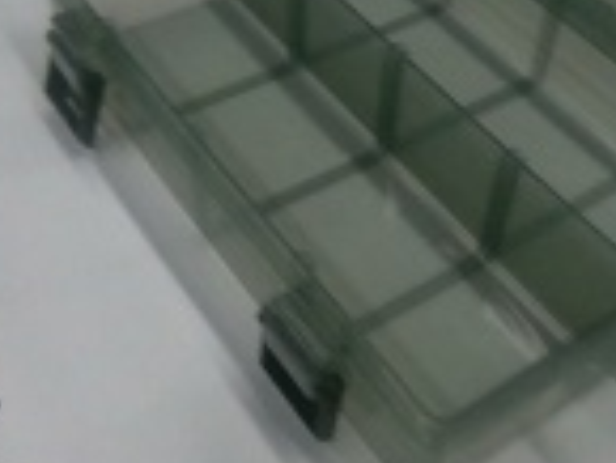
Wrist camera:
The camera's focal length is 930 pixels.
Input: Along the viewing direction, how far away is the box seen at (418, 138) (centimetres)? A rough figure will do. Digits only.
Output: 26
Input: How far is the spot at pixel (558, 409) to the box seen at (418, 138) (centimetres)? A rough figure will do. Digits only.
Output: 8
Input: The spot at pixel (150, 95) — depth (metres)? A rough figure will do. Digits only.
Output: 0.24
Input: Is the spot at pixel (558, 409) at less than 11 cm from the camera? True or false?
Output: False
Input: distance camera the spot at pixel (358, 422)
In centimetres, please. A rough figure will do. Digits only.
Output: 21
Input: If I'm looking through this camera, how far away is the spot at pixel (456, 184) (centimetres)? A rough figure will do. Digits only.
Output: 25
